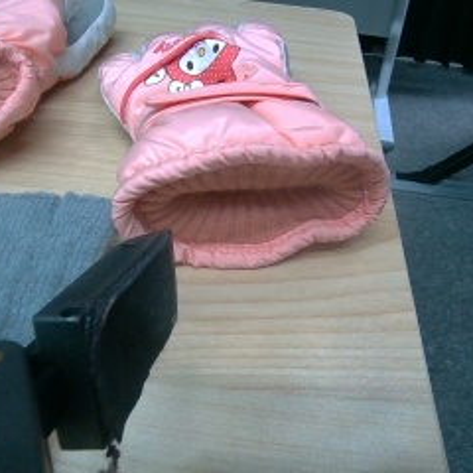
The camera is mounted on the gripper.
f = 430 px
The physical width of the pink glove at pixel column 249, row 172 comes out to 7.8 cm.
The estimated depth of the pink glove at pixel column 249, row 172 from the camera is 13.8 cm.
